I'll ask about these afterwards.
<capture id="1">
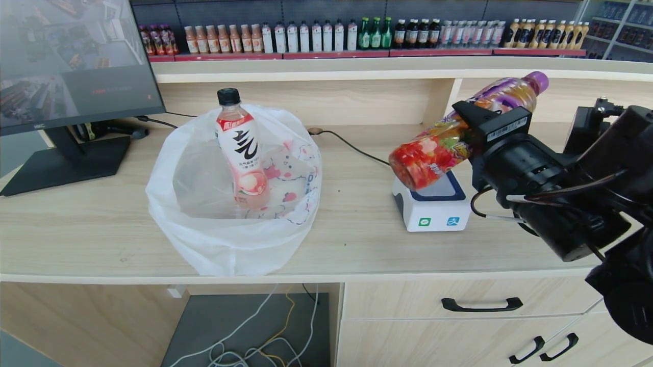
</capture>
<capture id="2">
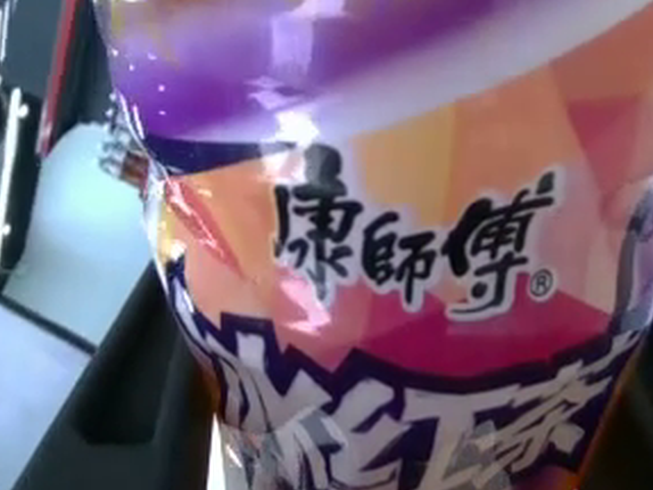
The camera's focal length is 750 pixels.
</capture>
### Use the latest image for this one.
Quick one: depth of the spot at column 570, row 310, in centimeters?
7.2cm

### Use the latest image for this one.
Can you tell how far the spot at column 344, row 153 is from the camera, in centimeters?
6.2cm

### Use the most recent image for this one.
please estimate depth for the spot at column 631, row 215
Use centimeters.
6.9cm

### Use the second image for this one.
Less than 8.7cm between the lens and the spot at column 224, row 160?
yes

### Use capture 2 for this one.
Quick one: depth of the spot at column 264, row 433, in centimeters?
8.2cm

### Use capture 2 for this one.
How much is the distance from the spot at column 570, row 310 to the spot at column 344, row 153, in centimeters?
2.8cm

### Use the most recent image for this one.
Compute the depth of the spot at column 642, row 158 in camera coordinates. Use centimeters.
6.6cm

